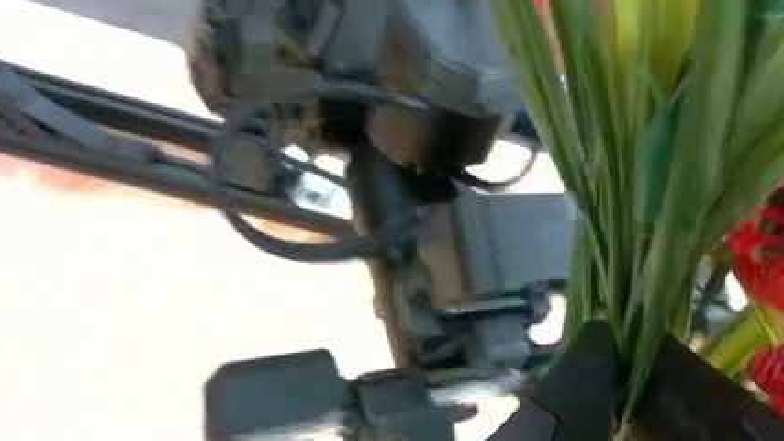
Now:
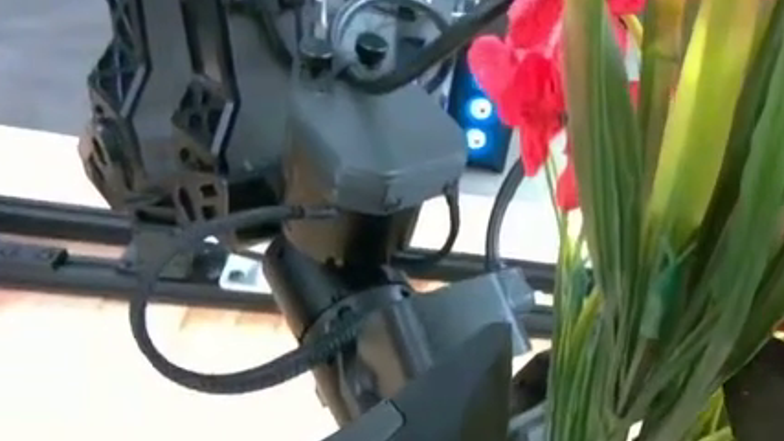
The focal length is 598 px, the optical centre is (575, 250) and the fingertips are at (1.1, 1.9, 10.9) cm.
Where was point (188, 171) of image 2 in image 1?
[285, 69]
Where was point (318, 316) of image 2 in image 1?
[386, 221]
